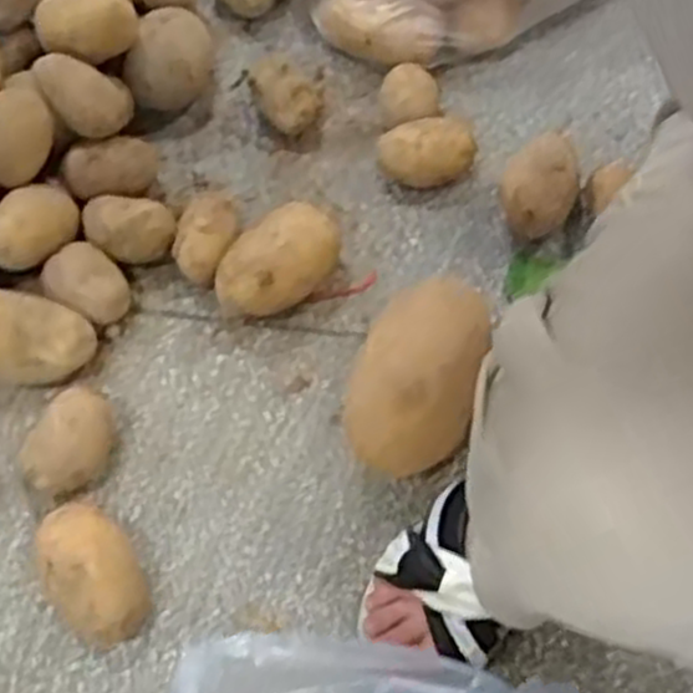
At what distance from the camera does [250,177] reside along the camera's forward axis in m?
0.886

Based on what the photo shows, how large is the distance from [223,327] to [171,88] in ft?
0.806

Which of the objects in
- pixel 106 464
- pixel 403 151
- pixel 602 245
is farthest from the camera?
pixel 403 151

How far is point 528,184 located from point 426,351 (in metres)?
0.186

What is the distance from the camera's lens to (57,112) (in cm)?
82.3

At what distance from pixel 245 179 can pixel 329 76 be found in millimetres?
142

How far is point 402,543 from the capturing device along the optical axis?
2.201ft

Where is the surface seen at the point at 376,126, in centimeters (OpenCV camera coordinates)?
(2.8, -20.6, 89.8)

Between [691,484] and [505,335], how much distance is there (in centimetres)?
7.5

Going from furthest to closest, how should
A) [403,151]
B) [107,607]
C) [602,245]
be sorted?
[403,151] → [107,607] → [602,245]

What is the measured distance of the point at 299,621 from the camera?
0.712 meters

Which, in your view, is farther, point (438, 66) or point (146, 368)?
point (438, 66)

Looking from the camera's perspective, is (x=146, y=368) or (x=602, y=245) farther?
(x=146, y=368)

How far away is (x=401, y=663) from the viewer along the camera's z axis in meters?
0.417

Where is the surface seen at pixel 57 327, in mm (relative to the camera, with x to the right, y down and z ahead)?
(-231, -15, 770)

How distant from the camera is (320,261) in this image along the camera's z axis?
77.9 cm

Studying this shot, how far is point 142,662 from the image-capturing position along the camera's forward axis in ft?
2.302

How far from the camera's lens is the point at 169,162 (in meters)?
0.891

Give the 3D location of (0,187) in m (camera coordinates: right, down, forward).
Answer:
(-0.292, -0.134, 0.808)

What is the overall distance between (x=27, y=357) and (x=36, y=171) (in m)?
0.175

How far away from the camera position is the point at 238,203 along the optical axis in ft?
2.833

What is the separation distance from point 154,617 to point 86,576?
64mm

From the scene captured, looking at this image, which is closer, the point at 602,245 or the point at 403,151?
the point at 602,245
